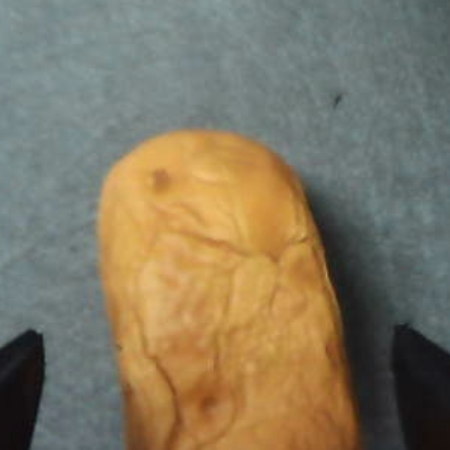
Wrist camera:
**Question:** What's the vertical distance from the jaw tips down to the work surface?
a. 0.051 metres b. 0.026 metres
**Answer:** a

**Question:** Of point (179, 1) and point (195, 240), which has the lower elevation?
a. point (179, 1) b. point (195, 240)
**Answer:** a

